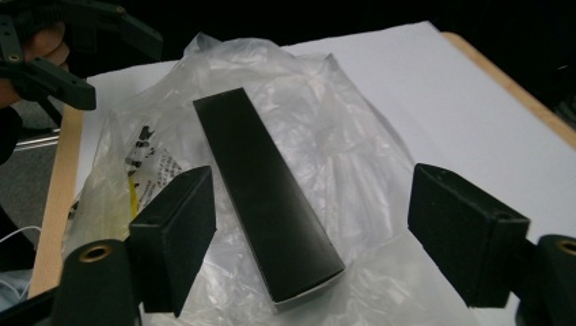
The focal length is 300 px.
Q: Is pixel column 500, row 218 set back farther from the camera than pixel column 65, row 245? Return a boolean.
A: False
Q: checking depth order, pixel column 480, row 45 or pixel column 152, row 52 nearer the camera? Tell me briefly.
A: That would be pixel column 152, row 52.
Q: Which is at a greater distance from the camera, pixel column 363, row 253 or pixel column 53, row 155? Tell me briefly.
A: Pixel column 53, row 155 is the more distant one.
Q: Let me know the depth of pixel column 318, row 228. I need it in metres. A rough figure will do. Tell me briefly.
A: About 0.19 metres from the camera.
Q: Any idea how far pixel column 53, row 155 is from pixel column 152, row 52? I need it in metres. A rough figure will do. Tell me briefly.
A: Best guess: 1.20 metres.
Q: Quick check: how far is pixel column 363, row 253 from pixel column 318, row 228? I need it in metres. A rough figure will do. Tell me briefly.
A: Just about 0.07 metres.
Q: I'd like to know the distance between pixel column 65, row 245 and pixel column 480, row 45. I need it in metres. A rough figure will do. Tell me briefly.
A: Roughly 1.71 metres in a straight line.
